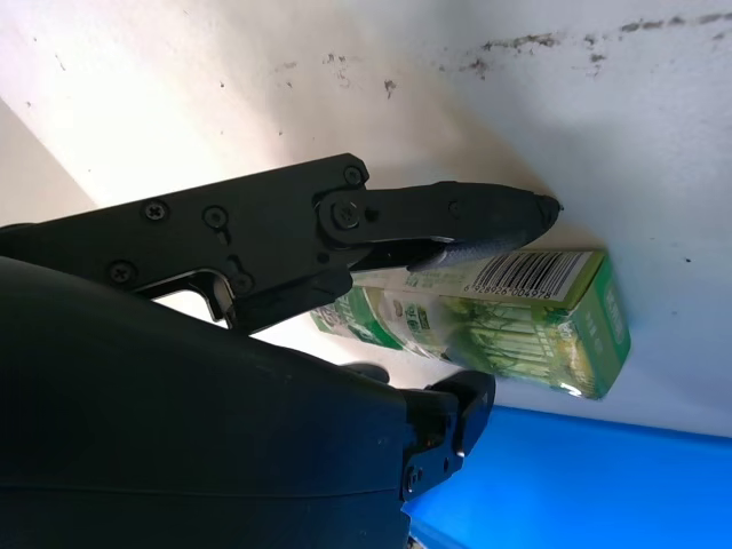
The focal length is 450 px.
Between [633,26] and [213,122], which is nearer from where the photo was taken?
[633,26]

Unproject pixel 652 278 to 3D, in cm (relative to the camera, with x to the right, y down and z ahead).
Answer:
(7.5, 0.1, 12.0)

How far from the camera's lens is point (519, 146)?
118mm

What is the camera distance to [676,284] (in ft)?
0.38

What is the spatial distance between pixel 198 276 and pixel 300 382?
0.03 meters

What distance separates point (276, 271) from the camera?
0.08m

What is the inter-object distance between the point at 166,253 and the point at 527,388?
17.9 centimetres

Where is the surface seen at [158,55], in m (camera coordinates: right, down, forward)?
(-0.101, -0.103, 0.207)

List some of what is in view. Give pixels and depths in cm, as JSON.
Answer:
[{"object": "carton", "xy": [503, 320], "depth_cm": 12.6}]

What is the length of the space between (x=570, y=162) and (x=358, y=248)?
2.44 inches

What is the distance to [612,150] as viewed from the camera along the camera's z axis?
10.3 cm

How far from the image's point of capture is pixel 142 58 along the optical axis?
0.22 metres

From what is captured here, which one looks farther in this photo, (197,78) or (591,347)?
(197,78)

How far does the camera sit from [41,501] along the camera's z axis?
0.155ft

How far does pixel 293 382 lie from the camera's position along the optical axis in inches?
2.66

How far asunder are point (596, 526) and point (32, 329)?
0.572 feet

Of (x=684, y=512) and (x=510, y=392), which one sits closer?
(x=684, y=512)

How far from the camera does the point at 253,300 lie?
0.264 feet
